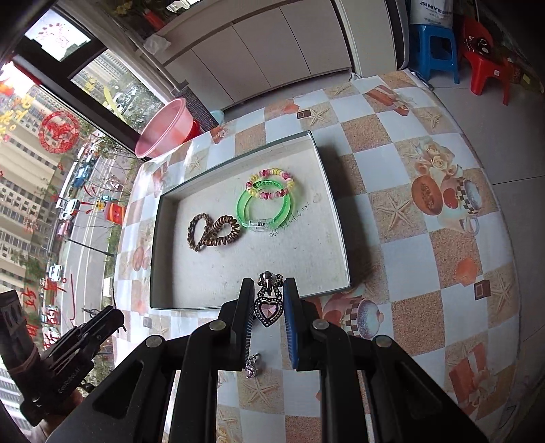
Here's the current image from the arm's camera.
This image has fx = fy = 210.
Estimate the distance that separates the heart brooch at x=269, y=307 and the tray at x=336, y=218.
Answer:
approx. 137 millimeters
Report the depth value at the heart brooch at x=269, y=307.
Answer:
approx. 122 millimeters
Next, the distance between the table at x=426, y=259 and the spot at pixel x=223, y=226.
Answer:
approx. 273 millimeters
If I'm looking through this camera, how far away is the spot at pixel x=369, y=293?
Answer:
approx. 199 millimeters
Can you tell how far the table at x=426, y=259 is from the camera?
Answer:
approx. 180 millimeters
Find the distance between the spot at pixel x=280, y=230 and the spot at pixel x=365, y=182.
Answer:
approx. 126 millimeters
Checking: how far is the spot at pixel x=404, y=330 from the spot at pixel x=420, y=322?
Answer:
approx. 21 millimeters
